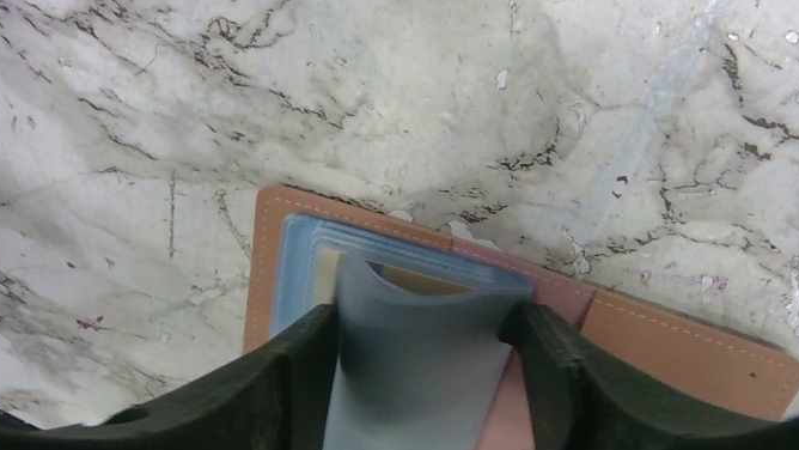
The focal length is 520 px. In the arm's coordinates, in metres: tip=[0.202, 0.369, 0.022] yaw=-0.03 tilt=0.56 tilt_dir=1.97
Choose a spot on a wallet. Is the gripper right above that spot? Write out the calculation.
Wallet: at (410, 277)
Where the gripper would land: (431, 315)
Offset right in the picture ≈ -0.009 m
Offset up in the picture ≈ 0.008 m
Picture right, in the arm's axes = (cos(yaw), sin(yaw)) = (cos(-0.03), sin(-0.03)) = (1.000, -0.030)
Picture up, in the arm's axes = (-sin(yaw), cos(yaw)) = (0.030, 1.000)
Move = offset right × picture right + offset up × picture up = -0.009 × (1.000, -0.030) + 0.008 × (0.030, 1.000) = (-0.009, 0.008) m
Target = tip + move = (0.202, 0.369) + (-0.009, 0.008) = (0.193, 0.377) m
Length of the move = √((-0.009)² + 0.008²) = 0.012 m
Lined up (within 0.02 m)? 0.012 < 0.02, so yes
